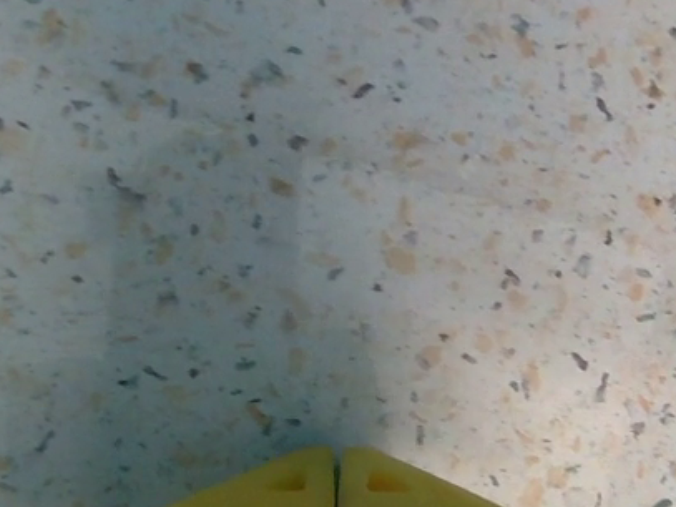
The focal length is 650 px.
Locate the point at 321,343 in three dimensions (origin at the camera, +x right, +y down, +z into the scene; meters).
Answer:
(-0.003, 0.013, 0.097)

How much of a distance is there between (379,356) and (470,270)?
2.0 centimetres

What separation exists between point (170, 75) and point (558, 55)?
0.060 meters

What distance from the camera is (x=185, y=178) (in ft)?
0.301

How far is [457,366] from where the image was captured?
102mm

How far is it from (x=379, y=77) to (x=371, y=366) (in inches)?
1.72

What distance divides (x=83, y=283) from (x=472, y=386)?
0.199ft

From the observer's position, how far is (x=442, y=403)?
10.2 cm

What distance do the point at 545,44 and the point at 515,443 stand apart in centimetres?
6.4

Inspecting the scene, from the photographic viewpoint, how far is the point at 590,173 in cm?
10.5

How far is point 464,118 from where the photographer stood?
0.100 m

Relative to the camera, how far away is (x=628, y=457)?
110 millimetres

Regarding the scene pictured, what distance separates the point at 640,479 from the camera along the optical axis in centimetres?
11.0

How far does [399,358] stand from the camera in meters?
0.100

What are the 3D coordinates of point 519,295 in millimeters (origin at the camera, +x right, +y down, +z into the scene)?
(29, 7, 104)

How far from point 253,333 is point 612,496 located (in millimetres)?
67

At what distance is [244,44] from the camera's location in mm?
92

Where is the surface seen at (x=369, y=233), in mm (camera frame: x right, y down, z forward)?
(5, -3, 98)
